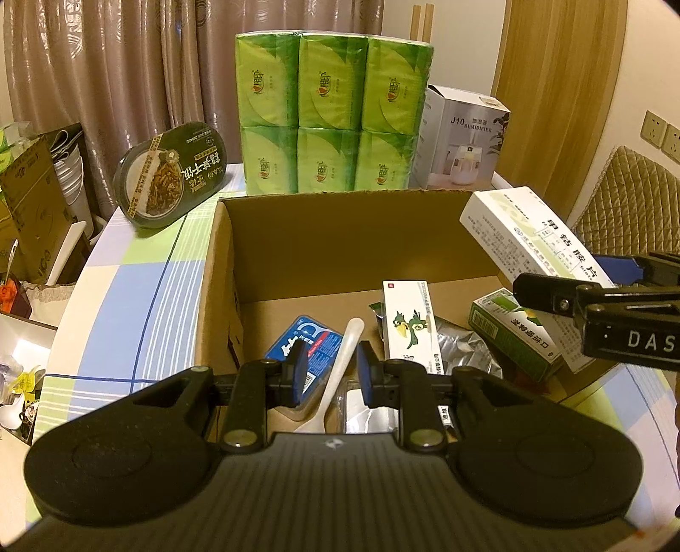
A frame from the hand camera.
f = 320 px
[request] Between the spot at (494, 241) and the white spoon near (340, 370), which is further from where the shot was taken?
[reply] the white spoon near (340, 370)
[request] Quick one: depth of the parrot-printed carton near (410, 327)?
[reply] 0.231 metres
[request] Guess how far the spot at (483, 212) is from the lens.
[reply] 0.170 metres
